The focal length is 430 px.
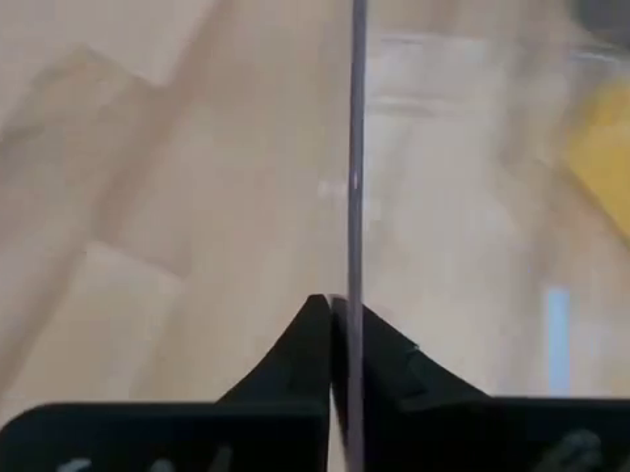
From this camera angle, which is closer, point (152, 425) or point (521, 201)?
point (152, 425)

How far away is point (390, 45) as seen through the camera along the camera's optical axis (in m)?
0.270

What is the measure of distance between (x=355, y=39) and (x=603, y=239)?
0.249m

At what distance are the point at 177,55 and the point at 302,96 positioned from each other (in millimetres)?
68

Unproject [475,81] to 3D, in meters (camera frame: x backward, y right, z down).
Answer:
(-0.300, 0.111, -0.107)

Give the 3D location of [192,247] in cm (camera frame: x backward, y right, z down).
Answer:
(-19.6, -5.7, 0.5)

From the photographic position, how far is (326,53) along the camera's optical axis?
24.6 cm

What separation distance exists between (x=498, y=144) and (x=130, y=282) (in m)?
0.254

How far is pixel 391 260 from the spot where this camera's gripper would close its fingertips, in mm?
142

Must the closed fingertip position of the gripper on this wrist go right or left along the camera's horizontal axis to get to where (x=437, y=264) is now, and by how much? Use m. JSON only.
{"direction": "right", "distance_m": 0.068}

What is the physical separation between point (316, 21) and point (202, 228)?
0.462ft

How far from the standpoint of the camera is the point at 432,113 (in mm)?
277

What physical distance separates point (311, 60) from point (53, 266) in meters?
0.170

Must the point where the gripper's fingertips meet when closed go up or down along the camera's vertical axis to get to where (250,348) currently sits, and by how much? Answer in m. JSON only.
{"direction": "down", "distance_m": 0.034}

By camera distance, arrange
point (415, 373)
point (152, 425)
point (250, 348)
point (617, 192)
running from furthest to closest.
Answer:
point (617, 192)
point (250, 348)
point (415, 373)
point (152, 425)

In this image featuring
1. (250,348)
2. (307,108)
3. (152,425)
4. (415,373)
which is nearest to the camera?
(152,425)

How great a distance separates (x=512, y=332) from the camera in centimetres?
28.2

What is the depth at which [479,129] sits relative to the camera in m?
0.295

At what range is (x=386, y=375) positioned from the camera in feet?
0.217

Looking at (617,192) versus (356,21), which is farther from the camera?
(617,192)

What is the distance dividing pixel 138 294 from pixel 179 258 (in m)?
0.023

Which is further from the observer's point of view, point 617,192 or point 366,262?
point 617,192

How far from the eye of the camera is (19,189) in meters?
0.167

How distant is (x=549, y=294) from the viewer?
0.303 metres

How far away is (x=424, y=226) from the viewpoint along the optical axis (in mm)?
261

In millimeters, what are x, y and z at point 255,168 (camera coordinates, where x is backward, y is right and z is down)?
(-216, -31, -34)

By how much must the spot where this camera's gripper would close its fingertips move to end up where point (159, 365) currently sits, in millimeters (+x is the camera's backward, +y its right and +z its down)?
(-73, -74, 37)
